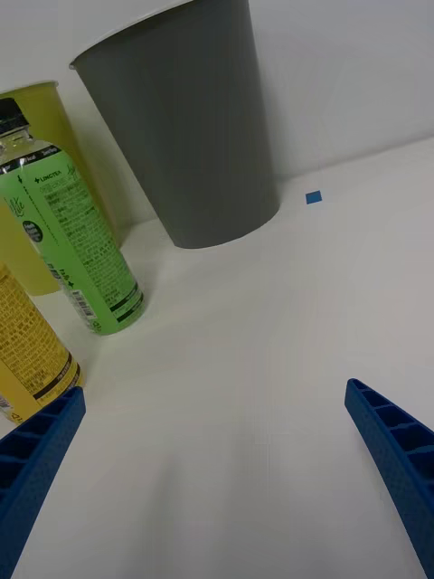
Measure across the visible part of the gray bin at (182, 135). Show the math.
Real size: about 23.7 cm
Opposite edges: (149, 17), (268, 221)
Size in the image = sqrt((268 - 149)^2 + (221 - 17)^2) = 236 px
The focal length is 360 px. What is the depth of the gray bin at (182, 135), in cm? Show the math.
Distance from the camera = focal length * real size / size in the image = 360 * 23.7 / 236 = 36.2 cm
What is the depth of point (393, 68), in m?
0.463
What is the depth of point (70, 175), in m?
0.284
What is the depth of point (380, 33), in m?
0.443
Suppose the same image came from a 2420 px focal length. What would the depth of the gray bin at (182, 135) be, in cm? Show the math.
Distance from the camera = focal length * real size / size in the image = 2420 * 23.7 / 236 = 243.0 cm
